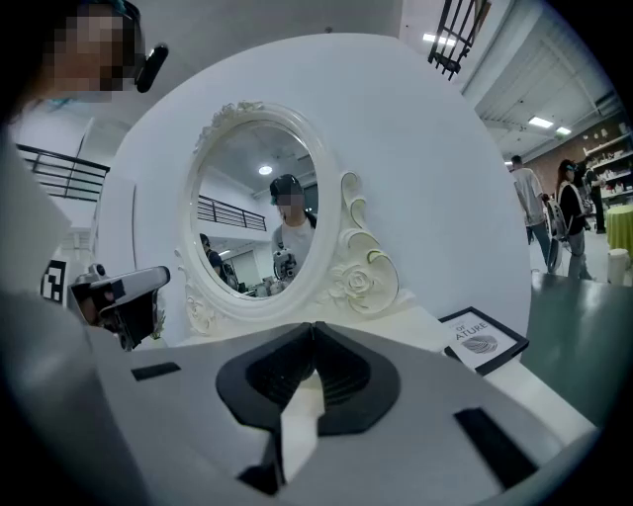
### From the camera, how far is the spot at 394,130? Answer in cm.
about 29.9 centimeters

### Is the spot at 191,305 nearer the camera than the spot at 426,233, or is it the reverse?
the spot at 426,233

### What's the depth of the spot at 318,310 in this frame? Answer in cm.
about 32.7 centimeters

